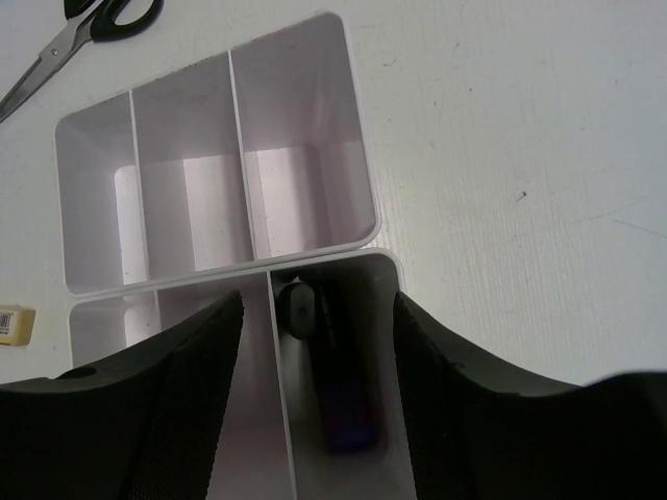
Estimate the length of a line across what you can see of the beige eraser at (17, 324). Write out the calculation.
Real size ≈ 2.4 cm
Endpoints: (17, 306), (17, 345)
Size in the image = 345 − 306 = 39 px
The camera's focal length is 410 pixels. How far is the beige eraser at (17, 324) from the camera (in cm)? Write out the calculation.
Distance from the camera = focal length × real size ÷ size in the image = 410 × 2.4 ÷ 39 = 25.2 cm
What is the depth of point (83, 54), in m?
0.284
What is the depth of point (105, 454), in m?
0.061
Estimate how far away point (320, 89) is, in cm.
19.9
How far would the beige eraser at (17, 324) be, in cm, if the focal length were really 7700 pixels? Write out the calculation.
Distance from the camera = focal length × real size ÷ size in the image = 7700 × 2.4 ÷ 39 = 473.8 cm
